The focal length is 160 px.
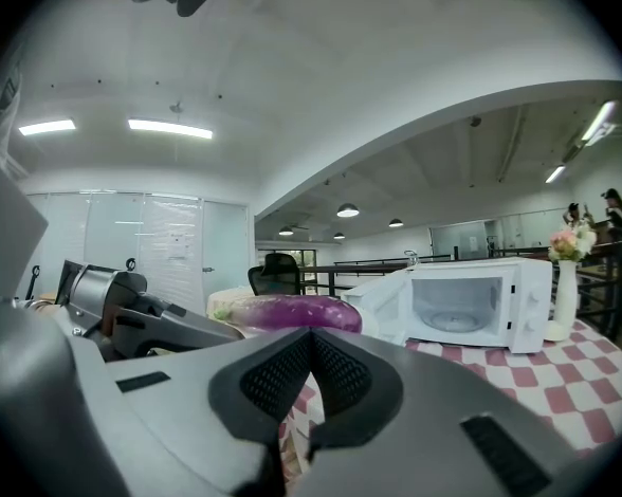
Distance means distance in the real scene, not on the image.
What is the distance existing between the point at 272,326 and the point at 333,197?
4769 millimetres

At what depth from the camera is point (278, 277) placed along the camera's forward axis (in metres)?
1.318

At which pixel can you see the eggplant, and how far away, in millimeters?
(298, 313), 143 millimeters

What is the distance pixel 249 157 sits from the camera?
3.114 meters

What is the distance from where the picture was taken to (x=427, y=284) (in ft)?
2.031

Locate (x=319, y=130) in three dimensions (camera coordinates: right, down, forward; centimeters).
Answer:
(11.2, -157.8, 186.1)

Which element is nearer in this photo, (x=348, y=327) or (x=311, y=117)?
(x=348, y=327)

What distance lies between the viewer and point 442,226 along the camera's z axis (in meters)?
4.660

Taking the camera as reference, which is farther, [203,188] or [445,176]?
[445,176]

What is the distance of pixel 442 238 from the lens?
4679mm

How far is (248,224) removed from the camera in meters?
3.201

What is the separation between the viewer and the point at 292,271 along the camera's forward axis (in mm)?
1430

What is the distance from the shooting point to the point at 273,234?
5.687 m

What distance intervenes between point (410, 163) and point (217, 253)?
447.5cm

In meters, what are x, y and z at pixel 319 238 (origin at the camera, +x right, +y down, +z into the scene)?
(0.353, -0.396, 6.245)

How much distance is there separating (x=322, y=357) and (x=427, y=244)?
6.370m

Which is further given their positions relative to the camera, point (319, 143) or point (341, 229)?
point (341, 229)

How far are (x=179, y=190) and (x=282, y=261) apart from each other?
2.717 metres
